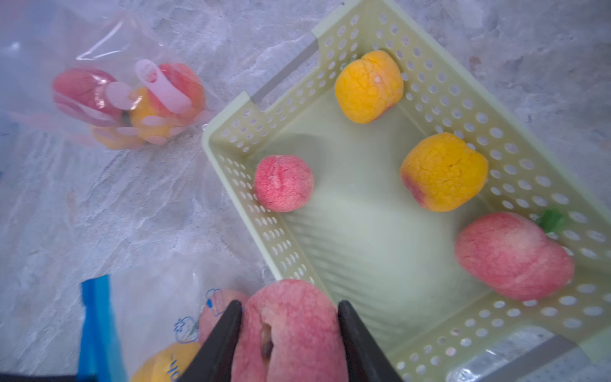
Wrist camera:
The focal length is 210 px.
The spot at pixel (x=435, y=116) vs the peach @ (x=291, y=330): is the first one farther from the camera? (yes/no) Yes.
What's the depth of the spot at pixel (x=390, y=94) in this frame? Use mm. 219
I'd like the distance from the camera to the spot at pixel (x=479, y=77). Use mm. 243
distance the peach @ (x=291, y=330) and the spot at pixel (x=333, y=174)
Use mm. 202
